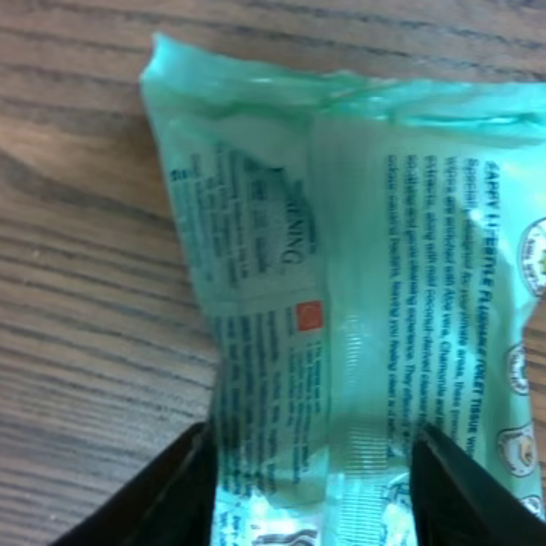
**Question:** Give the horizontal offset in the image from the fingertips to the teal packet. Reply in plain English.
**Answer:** Approximately 0.013 m to the right.

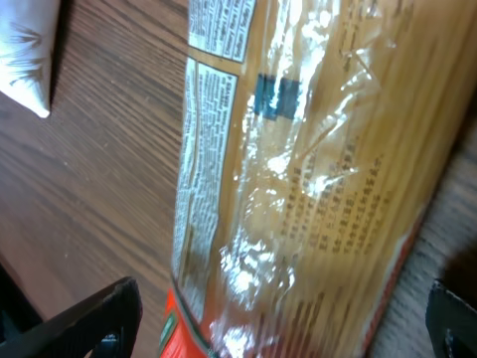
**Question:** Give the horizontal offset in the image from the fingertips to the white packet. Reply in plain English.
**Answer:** Approximately 0.129 m to the left.

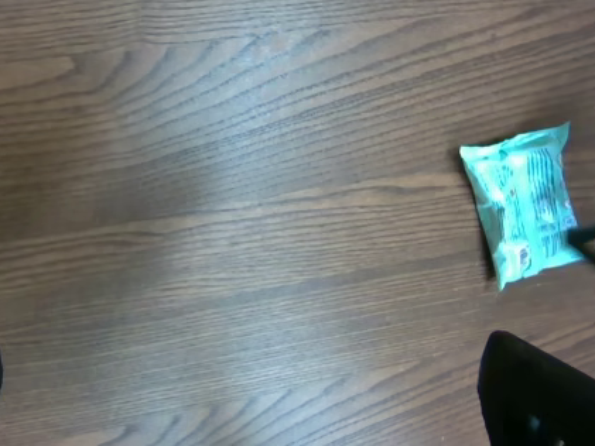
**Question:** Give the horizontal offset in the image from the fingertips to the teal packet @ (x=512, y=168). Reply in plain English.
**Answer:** Approximately 0.227 m to the right.

